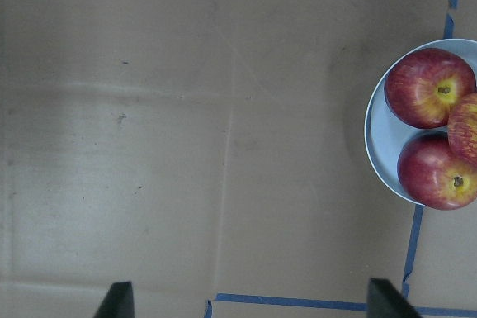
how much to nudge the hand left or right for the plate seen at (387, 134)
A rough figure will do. 7 inches to the right
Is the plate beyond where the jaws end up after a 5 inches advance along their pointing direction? yes
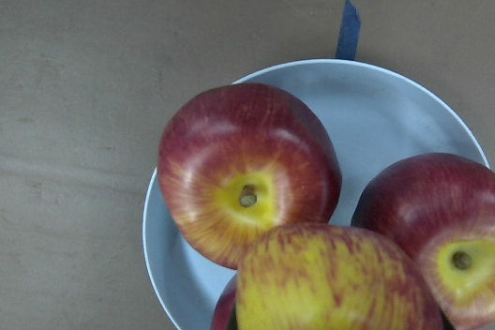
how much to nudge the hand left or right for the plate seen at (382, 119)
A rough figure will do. 1 inch to the right
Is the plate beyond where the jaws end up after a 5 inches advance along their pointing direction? no
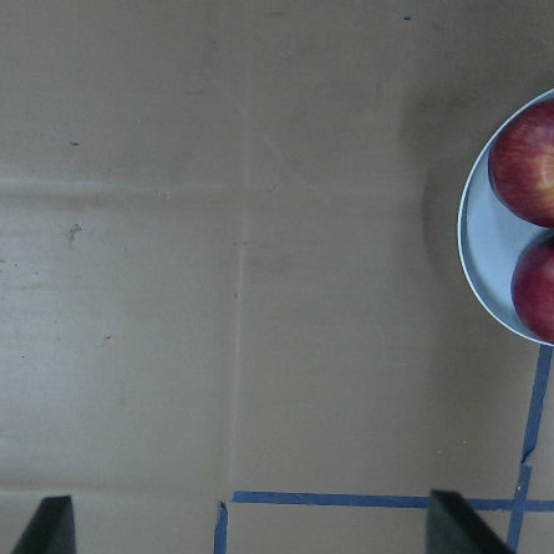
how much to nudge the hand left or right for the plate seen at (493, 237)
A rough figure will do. 8 inches to the right
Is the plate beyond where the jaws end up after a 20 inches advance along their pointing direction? no
